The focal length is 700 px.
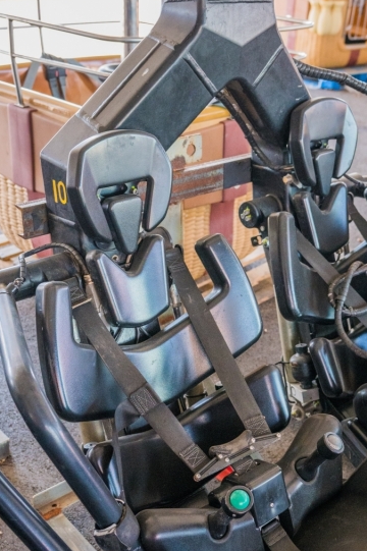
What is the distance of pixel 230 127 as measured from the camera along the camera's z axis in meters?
3.15

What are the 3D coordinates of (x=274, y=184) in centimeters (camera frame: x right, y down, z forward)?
(26, -25, 195)

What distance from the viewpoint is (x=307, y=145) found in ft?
6.04

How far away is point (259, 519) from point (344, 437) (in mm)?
576

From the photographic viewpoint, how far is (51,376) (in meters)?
1.32

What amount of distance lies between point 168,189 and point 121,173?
0.13m

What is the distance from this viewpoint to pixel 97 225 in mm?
1378

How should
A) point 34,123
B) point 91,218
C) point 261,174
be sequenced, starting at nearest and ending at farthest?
point 91,218 < point 261,174 < point 34,123

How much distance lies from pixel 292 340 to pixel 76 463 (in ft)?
3.76

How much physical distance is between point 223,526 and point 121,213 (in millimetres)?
619

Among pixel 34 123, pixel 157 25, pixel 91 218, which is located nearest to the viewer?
pixel 91 218

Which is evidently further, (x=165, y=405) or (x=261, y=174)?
(x=261, y=174)

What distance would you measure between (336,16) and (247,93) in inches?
267

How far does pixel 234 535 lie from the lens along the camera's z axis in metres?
1.32

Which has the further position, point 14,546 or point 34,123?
point 34,123

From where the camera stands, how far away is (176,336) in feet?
4.79

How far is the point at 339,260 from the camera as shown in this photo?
2.03m

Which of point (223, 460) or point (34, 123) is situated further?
point (34, 123)

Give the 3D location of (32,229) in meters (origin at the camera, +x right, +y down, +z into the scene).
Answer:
(-0.31, -0.10, 1.50)

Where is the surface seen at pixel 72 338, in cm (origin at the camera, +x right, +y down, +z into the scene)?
(-20, 12, 132)

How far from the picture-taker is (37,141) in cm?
313

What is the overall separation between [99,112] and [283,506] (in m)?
0.89

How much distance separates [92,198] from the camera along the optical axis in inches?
53.3
